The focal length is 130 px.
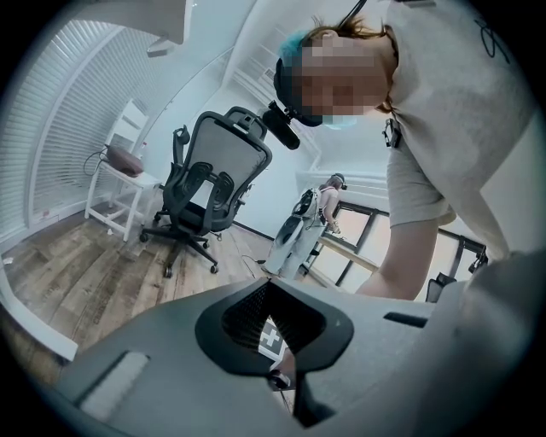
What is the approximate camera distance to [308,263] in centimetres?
284.8

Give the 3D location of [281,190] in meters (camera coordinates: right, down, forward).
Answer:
(0.250, -0.637, 3.470)

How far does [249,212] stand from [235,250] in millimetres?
1546

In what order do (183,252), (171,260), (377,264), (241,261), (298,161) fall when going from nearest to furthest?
(171,260) < (183,252) < (241,261) < (377,264) < (298,161)

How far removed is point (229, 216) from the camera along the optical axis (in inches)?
33.24

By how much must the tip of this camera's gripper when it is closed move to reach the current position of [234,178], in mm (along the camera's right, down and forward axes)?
(-257, -282, 689)

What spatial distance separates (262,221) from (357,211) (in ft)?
7.703

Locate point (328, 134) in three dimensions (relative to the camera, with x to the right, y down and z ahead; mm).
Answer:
(1536, -2219, 3092)

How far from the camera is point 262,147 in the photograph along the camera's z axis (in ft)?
2.402

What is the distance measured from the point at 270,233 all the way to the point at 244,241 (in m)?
1.427

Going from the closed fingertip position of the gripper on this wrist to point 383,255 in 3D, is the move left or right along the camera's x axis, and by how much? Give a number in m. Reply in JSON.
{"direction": "right", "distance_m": 1.962}

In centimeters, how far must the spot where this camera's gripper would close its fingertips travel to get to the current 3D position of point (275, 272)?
149.7

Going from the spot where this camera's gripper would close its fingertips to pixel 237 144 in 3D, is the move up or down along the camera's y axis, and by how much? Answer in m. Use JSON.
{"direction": "up", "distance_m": 0.471}

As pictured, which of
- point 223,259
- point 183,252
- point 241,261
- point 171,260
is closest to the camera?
point 171,260

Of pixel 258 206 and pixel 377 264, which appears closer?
pixel 377 264

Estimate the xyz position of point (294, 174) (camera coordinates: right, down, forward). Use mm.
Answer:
(630, -1136, 3580)

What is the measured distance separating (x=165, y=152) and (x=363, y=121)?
155.97 inches

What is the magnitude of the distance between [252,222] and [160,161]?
7.828 ft

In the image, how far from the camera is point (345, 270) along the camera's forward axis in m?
2.239

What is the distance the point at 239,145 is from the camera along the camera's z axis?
71.1cm

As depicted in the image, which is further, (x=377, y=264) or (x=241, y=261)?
(x=377, y=264)

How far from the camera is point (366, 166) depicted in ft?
7.615

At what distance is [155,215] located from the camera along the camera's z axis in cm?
109.3

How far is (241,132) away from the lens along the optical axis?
649 millimetres

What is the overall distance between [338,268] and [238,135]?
2.791m

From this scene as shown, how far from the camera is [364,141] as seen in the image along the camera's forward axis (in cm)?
246.9

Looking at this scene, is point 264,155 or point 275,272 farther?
point 275,272
